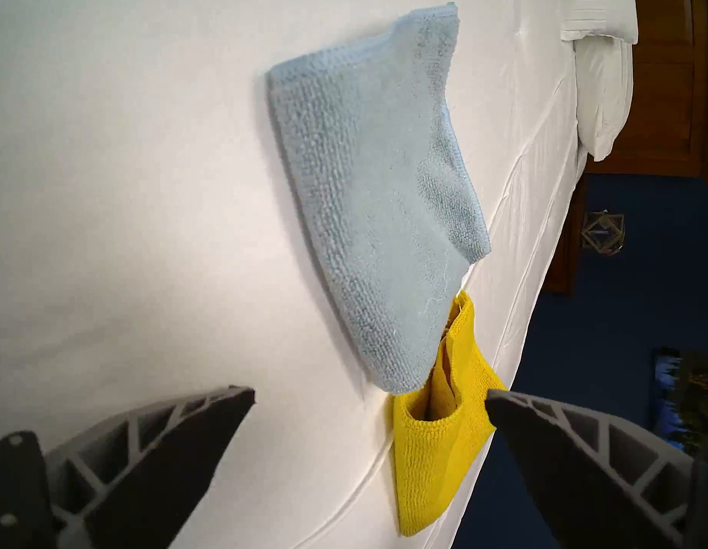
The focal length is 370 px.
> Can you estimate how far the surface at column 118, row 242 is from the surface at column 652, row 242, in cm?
about 227.6 centimetres
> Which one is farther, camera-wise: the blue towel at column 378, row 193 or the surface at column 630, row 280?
the surface at column 630, row 280
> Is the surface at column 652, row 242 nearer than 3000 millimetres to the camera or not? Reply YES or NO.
YES
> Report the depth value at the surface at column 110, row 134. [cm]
about 8.2 centimetres
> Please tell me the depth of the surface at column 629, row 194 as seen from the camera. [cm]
about 172.3 centimetres
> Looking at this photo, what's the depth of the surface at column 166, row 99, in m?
about 0.091 metres
